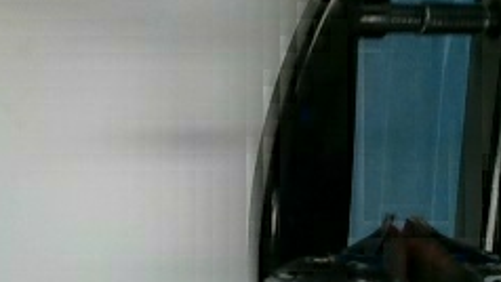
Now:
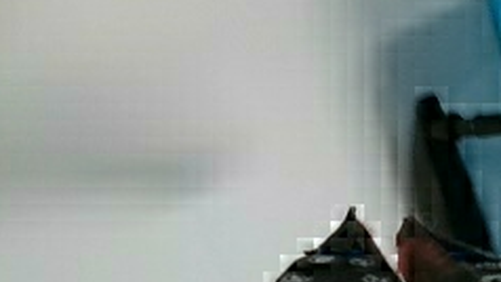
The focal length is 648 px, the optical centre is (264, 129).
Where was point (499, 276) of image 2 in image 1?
on the gripper
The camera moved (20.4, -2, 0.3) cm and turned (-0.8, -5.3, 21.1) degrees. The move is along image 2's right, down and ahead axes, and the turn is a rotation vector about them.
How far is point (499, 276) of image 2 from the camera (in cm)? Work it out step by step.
In image 1: it moves with the camera, so can't triangulate
Depth by eye ≈ 12.8 cm
